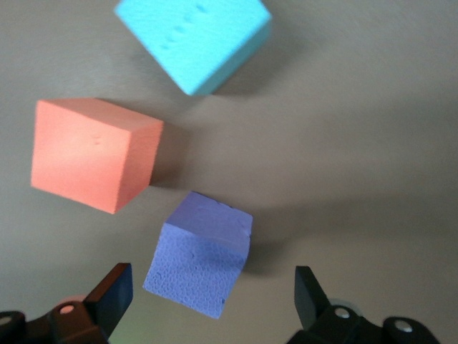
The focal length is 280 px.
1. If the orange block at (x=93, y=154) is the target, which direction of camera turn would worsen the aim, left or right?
Right.
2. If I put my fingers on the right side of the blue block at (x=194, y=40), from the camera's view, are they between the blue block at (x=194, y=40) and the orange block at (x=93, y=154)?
No.
